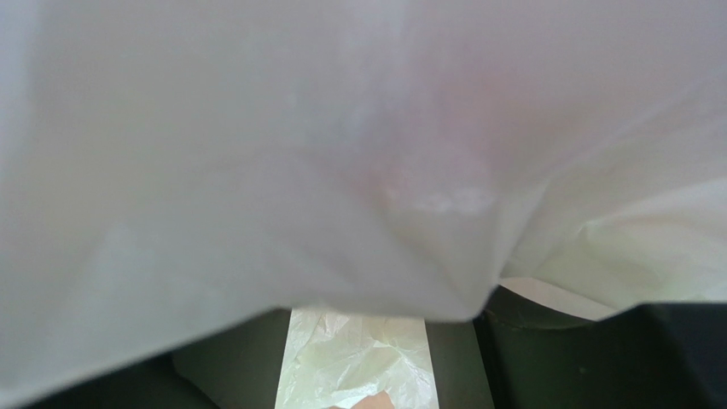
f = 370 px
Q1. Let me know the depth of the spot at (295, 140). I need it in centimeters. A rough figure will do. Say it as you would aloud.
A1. seventeen centimetres

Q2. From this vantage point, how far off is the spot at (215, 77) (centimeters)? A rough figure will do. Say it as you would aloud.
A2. seventeen centimetres

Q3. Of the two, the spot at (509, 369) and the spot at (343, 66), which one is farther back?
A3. the spot at (343, 66)

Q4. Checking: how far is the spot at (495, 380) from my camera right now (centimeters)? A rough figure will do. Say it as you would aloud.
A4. six centimetres

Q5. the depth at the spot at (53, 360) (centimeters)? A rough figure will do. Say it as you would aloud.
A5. four centimetres

